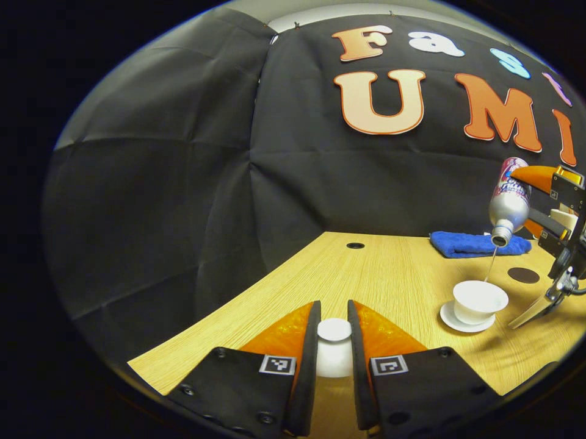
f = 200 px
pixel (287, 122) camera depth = 25.5 inches
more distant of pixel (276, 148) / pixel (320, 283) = Pixel (276, 148)
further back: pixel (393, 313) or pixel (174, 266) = Pixel (174, 266)
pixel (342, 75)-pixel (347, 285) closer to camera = Pixel (347, 285)
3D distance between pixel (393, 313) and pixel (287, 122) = 28.6 inches
